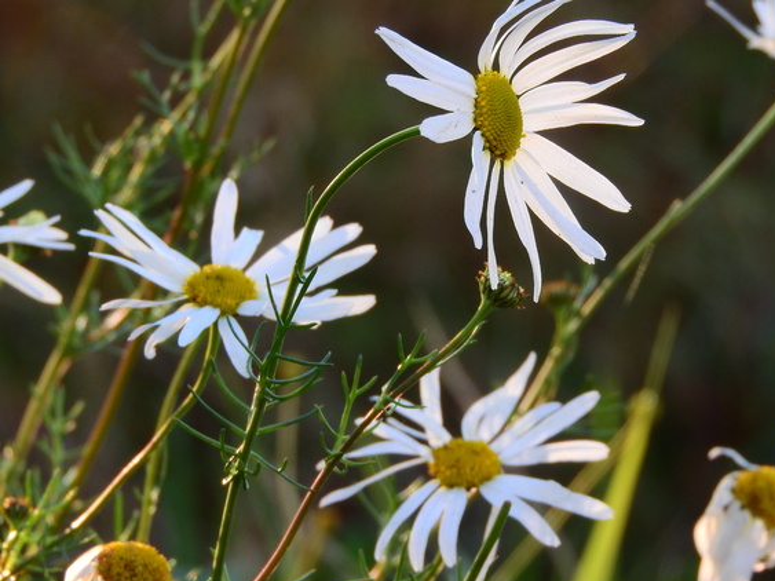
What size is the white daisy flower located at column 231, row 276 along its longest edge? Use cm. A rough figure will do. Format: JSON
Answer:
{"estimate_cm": 4}
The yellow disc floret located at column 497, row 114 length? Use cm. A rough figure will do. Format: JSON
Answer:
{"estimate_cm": 1}
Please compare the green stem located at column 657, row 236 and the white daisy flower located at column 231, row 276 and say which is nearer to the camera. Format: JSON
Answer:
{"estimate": "white daisy flower"}
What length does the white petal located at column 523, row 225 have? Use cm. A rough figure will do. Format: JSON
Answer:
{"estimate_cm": 2}
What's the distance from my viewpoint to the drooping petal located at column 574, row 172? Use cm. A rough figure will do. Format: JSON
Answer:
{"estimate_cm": 23}
